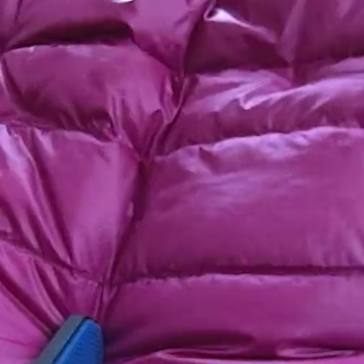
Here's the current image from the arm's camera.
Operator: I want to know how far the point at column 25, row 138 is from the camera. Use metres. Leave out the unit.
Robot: 0.147
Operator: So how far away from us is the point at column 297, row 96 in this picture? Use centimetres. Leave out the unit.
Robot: 14.0
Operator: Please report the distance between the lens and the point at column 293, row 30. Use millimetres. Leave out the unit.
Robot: 158
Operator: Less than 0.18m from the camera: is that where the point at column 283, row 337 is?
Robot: yes
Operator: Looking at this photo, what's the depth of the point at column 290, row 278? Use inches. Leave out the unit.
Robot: 4.0
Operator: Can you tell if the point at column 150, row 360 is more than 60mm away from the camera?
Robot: yes
